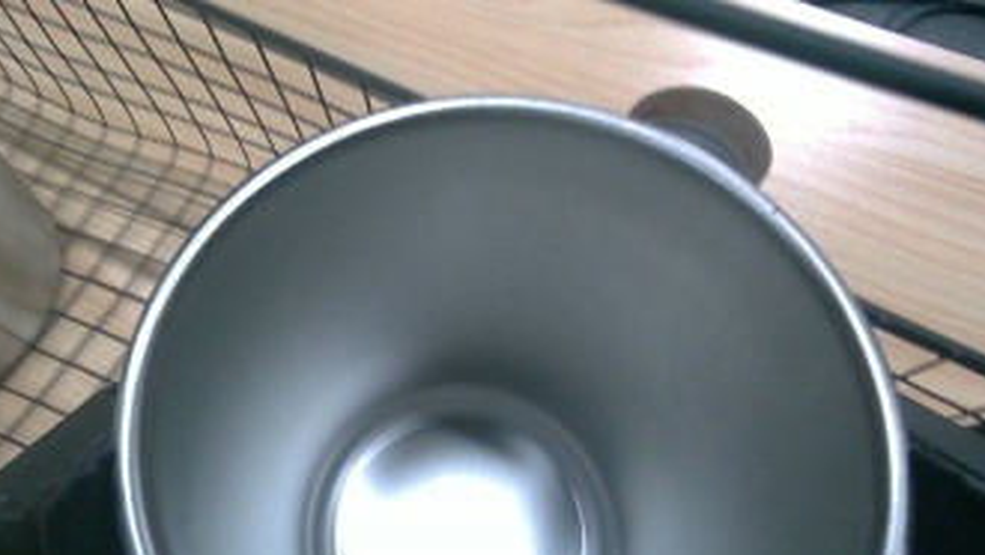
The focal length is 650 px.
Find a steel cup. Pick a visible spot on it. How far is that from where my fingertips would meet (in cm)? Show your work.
Where the fingertips would meet: at (480, 395), depth: about 11.2 cm
Steel cup: at (514, 416), depth: about 11.6 cm
Ahead = object depth - fingertip depth = 11.6 - 11.2 = 0.4 cm
Right of the fingertips: about 0.7 cm
Down from the fingertips: about 0.4 cm
Total distance = sqrt(ahead^2 + right^2 + down^2) = sqrt(0.4^2 + 0.7^2 + 0.4^2) = 0.9 cm
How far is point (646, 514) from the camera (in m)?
0.098
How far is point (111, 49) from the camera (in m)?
0.230
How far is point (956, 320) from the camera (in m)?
0.197
